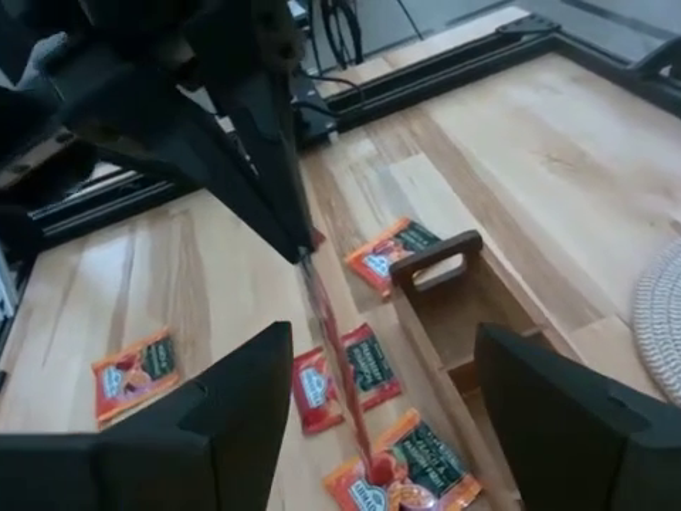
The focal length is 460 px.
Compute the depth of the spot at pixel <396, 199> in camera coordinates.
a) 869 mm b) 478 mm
b

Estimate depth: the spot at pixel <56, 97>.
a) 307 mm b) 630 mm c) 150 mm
c

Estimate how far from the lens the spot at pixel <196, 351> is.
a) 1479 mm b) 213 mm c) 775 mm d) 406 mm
d

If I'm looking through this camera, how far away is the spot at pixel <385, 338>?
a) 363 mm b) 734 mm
a

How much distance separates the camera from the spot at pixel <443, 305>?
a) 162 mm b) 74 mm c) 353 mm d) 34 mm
c

